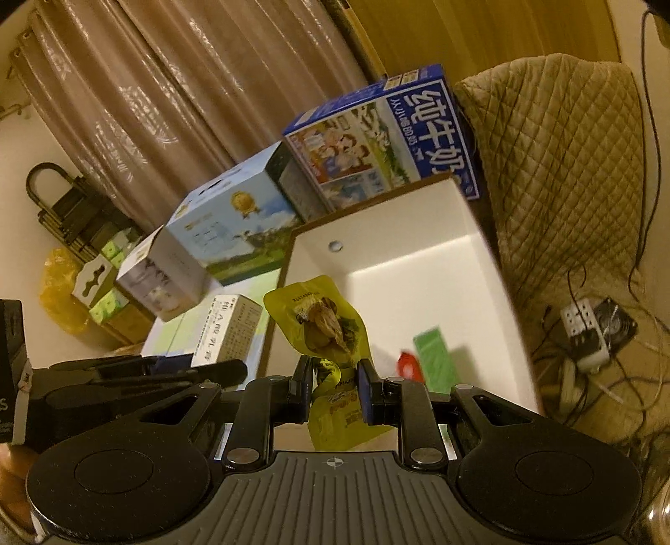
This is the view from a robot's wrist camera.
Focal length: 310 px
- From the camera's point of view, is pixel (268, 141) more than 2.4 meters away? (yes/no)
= No.
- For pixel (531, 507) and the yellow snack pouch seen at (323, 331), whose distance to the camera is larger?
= yellow snack pouch seen at (323, 331)
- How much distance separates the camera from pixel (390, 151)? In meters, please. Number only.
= 0.458
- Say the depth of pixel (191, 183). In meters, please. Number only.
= 1.555
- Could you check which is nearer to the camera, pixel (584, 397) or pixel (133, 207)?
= pixel (584, 397)
